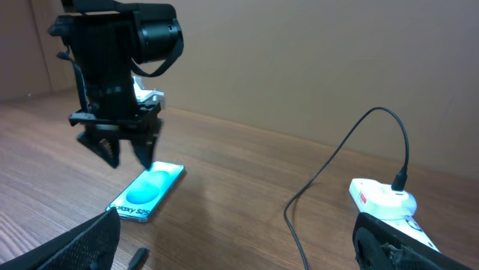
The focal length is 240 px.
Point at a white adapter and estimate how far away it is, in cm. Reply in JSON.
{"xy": [390, 205], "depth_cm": 32.6}
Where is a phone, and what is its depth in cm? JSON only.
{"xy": [137, 202], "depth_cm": 36.4}
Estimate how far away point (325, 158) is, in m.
0.541
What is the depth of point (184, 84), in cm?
74.6
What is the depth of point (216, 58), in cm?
66.5
